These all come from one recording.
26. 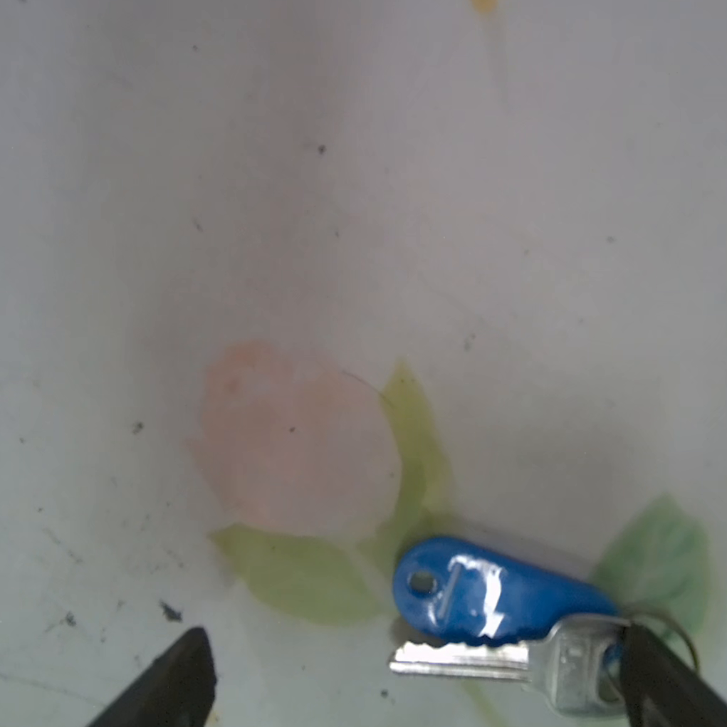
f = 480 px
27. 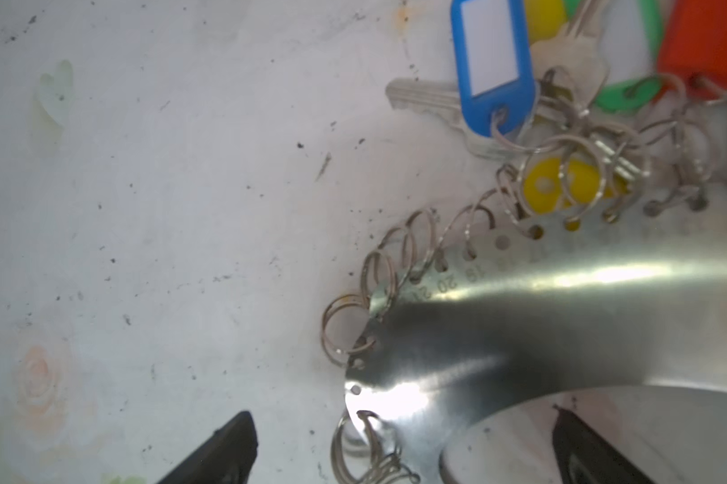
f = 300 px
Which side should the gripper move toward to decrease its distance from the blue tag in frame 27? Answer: right
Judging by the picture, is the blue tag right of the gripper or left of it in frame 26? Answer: right
